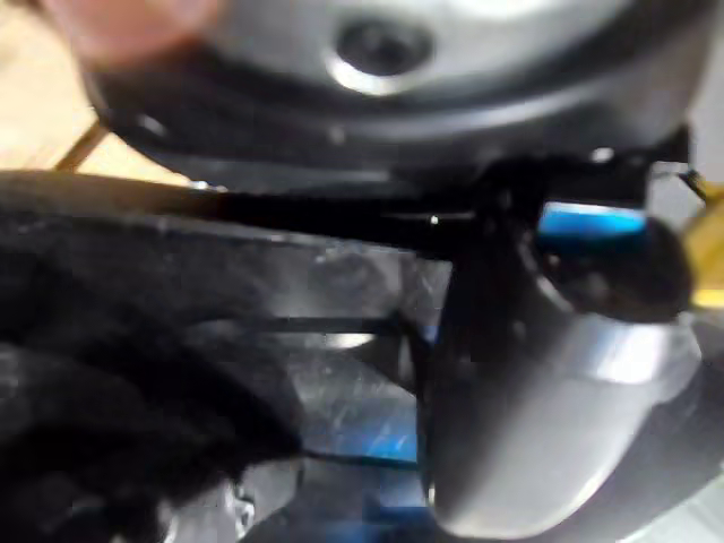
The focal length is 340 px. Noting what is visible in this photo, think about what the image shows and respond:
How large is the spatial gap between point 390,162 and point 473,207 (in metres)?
0.018

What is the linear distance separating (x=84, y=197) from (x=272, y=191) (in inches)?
3.05

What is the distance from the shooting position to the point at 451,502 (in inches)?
2.83

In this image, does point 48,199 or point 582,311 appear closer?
point 582,311

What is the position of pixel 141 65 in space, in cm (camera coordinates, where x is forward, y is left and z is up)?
(4.4, 3.1, 3.0)

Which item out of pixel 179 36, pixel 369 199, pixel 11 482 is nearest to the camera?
pixel 179 36

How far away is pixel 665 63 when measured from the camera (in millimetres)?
41

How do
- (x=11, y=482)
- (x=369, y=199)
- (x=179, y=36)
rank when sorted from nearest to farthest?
(x=179, y=36), (x=369, y=199), (x=11, y=482)

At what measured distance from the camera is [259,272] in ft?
0.337

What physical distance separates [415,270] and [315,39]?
6.1cm

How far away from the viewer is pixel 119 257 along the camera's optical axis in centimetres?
10.7

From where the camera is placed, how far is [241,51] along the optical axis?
4.4 centimetres

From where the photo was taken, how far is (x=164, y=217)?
9.1 cm

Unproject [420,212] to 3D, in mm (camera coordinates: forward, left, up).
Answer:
(75, -10, 18)

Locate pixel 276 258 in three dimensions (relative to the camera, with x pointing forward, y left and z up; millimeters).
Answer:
(100, 30, 10)

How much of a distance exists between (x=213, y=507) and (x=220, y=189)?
0.279 feet

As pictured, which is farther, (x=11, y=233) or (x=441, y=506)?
(x=11, y=233)

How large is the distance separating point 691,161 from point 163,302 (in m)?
0.143

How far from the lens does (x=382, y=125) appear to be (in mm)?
48

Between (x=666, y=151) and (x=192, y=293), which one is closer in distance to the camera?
(x=666, y=151)

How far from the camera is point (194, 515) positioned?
0.291 feet

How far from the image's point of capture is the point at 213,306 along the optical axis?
0.114m

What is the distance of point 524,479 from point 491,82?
6.7 centimetres
